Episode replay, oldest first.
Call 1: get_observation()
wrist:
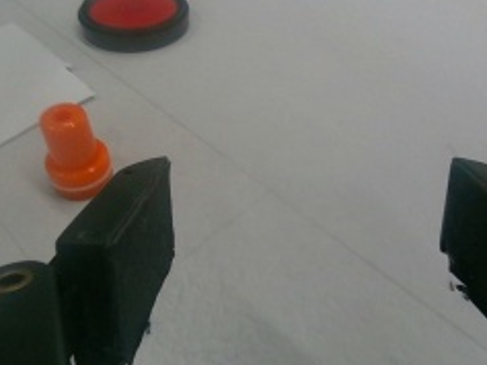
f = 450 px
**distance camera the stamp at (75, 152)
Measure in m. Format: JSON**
{"estimate_m": 0.181}

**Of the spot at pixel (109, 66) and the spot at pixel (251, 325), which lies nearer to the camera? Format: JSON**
{"estimate": "spot at pixel (251, 325)"}

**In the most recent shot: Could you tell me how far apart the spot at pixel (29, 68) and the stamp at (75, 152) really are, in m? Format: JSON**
{"estimate_m": 0.111}

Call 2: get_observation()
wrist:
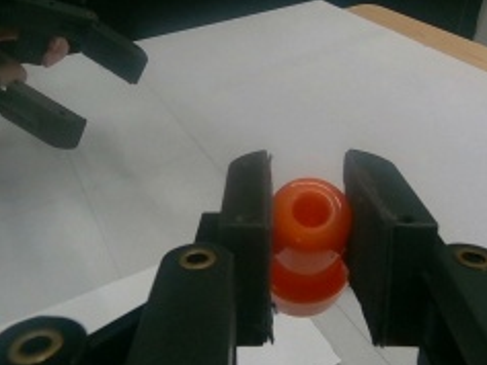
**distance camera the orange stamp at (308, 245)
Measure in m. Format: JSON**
{"estimate_m": 0.091}

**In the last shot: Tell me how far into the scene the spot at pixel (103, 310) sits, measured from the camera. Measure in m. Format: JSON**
{"estimate_m": 0.242}

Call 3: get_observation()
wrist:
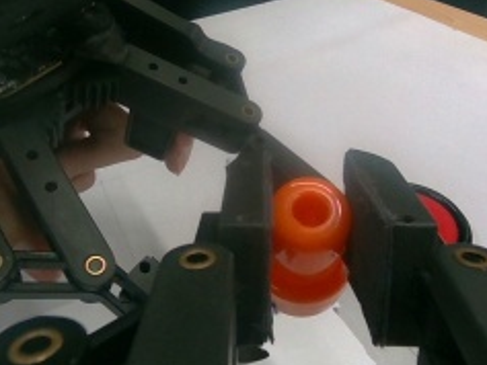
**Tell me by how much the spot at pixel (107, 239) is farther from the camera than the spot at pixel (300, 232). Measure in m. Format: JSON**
{"estimate_m": 0.177}

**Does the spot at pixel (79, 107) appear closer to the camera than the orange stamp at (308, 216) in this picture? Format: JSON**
{"estimate": false}

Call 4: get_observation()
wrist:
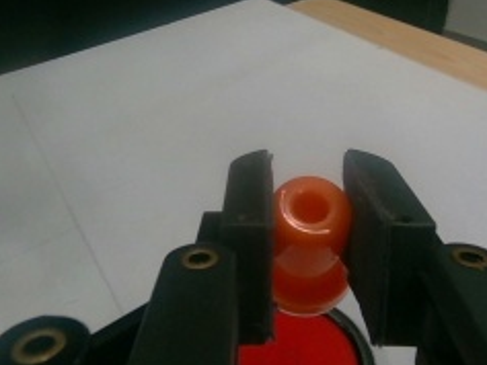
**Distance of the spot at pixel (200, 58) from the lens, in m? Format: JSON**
{"estimate_m": 0.416}

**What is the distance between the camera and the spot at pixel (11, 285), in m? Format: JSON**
{"estimate_m": 0.237}

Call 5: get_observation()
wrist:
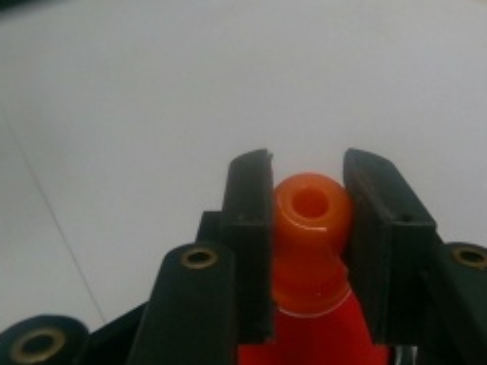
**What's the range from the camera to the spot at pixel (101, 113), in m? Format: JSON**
{"estimate_m": 0.228}

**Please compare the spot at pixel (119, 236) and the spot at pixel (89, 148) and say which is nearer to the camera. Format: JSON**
{"estimate": "spot at pixel (119, 236)"}

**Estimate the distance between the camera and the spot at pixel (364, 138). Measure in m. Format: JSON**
{"estimate_m": 0.188}

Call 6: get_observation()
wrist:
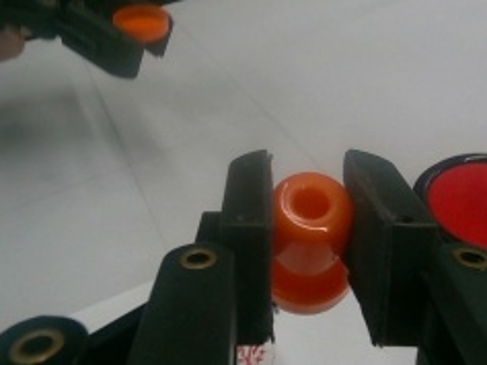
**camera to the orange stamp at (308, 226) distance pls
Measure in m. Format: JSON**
{"estimate_m": 0.081}

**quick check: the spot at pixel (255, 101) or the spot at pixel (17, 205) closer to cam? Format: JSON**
{"estimate": "spot at pixel (17, 205)"}

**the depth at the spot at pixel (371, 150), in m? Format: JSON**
{"estimate_m": 0.250}

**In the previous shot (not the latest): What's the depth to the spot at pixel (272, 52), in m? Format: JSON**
{"estimate_m": 0.249}

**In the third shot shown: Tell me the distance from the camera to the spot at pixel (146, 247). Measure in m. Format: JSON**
{"estimate_m": 0.261}

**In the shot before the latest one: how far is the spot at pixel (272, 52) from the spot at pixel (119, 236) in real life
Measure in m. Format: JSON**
{"estimate_m": 0.138}

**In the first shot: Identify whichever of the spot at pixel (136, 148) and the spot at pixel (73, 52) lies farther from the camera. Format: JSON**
{"estimate": "spot at pixel (73, 52)"}

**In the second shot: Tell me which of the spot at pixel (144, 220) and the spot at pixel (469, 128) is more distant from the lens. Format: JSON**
{"estimate": "spot at pixel (469, 128)"}

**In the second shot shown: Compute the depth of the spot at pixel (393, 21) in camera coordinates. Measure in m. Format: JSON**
{"estimate_m": 0.591}

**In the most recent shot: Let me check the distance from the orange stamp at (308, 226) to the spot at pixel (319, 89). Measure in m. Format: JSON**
{"estimate_m": 0.238}

